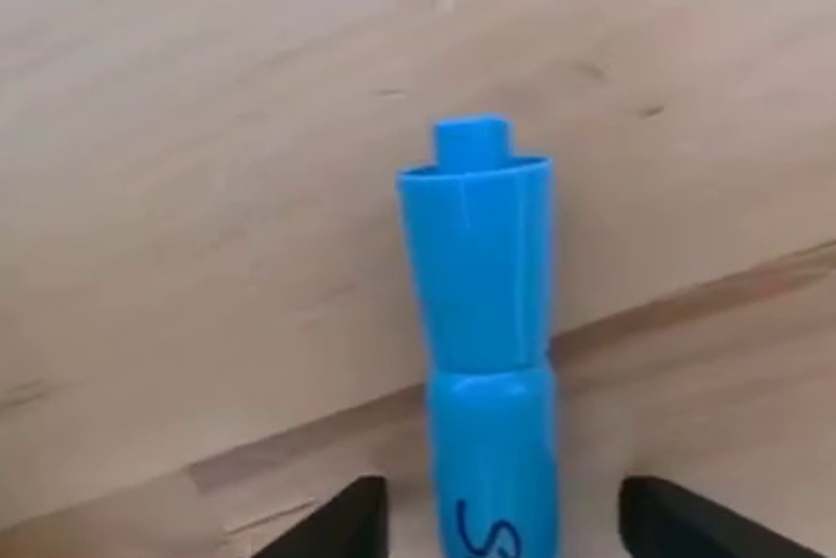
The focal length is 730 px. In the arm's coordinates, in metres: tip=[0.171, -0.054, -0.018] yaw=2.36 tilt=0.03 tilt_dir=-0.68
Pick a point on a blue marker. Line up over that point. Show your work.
Blue marker: pixel (489, 505)
Spot straight below the gripper: (521, 514)
Gap right in the picture ≈ -0.005 m
Gap up in the picture ≈ 0.011 m
Picture right, in the arm's axes = (cos(yaw), sin(yaw)) = (cos(2.36), sin(2.36)) = (-0.710, 0.704)
Picture up, in the arm's axes = (-sin(yaw), cos(yaw)) = (-0.704, -0.710)
Move = gap right × picture right + gap up × picture up = -0.005 × (-0.710, 0.704) + 0.011 × (-0.704, -0.710) = (-0.004, -0.011) m
New position = tip + move = (0.171, -0.054) + (-0.004, -0.011) = (0.167, -0.065) m
Distance to move = √((-0.004)² + (-0.011)²) = 0.012 m
Lined up to begin with (within 0.02 m)? 0.012 < 0.02, so yes
